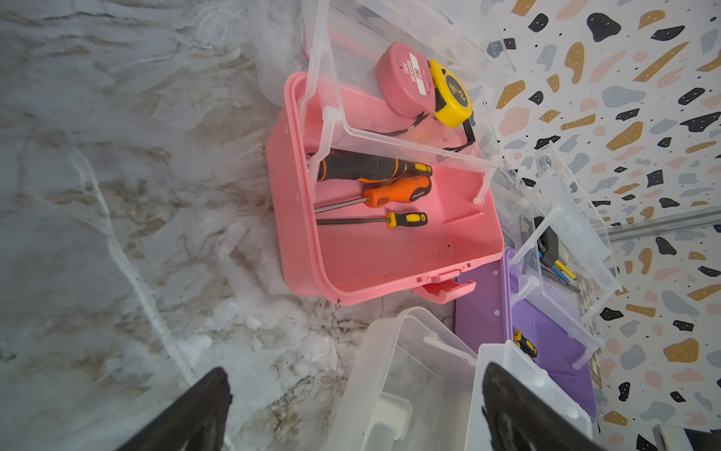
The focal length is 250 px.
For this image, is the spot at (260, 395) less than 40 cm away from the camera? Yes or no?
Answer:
yes
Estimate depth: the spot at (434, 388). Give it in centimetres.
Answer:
28.7 cm
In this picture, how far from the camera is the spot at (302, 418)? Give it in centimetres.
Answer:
19.7 cm
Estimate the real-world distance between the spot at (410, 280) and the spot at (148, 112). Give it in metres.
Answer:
0.219 m
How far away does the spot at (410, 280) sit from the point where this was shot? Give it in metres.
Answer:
0.189 m
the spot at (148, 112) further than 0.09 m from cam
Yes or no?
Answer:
yes
